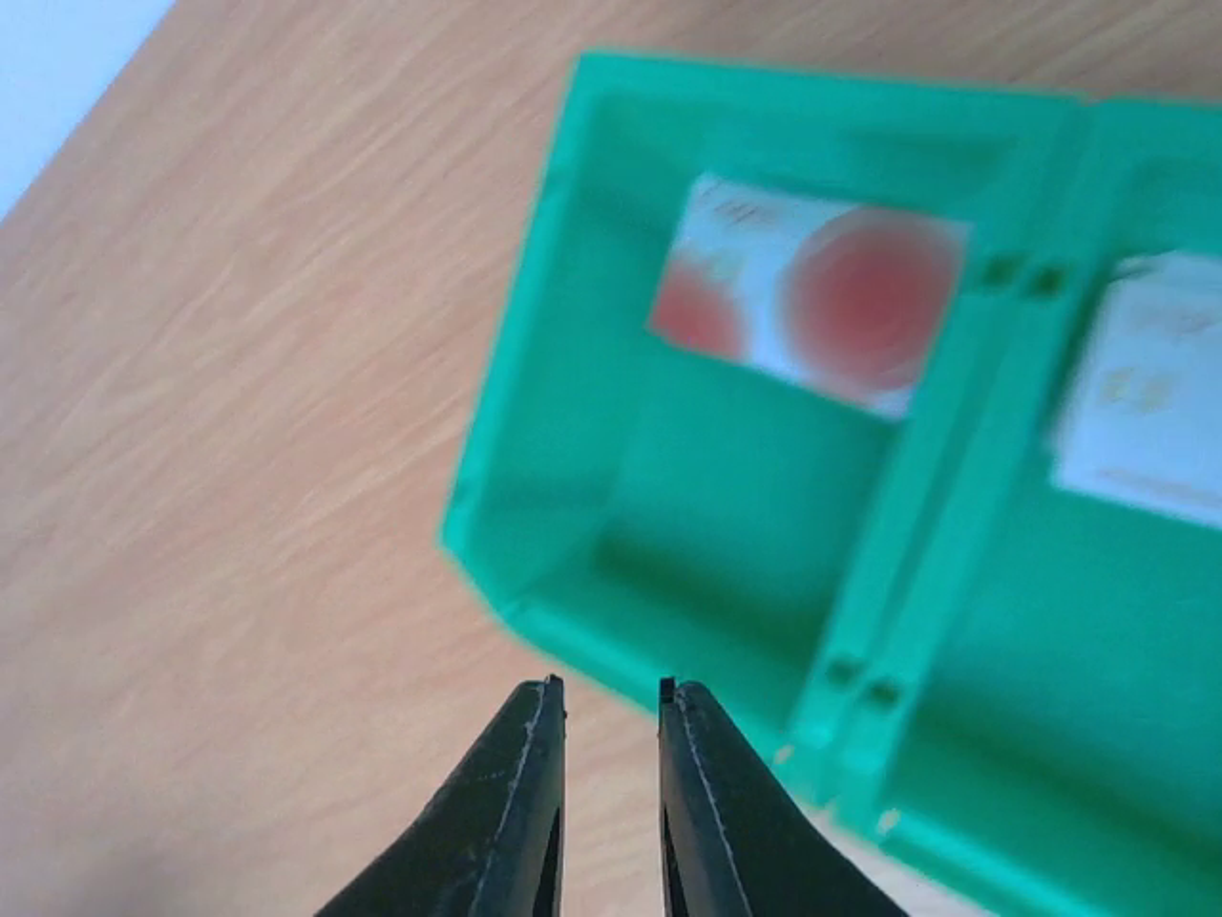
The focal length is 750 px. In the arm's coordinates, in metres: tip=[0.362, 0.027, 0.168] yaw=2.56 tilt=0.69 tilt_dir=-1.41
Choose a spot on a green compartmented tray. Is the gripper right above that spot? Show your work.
Green compartmented tray: pixel (875, 583)
Where the gripper would land: (860, 579)
Offset right in the picture ≈ 0.018 m
Offset up in the picture ≈ 0.009 m
Picture right, in the arm's axes = (cos(yaw), sin(yaw)) = (cos(2.56), sin(2.56)) = (-0.836, 0.549)
Picture up, in the arm's axes = (-sin(yaw), cos(yaw)) = (-0.549, -0.836)
Move = offset right × picture right + offset up × picture up = 0.018 × (-0.836, 0.549) + 0.009 × (-0.549, -0.836) = (-0.020, 0.002) m
Target = tip + move = (0.362, 0.027) + (-0.020, 0.002) = (0.342, 0.029) m
Length of the move = √((-0.020)² + 0.002²) = 0.02010 m
Lined up (within 0.02 m)? 0.02010 ≥ 0.02, so no
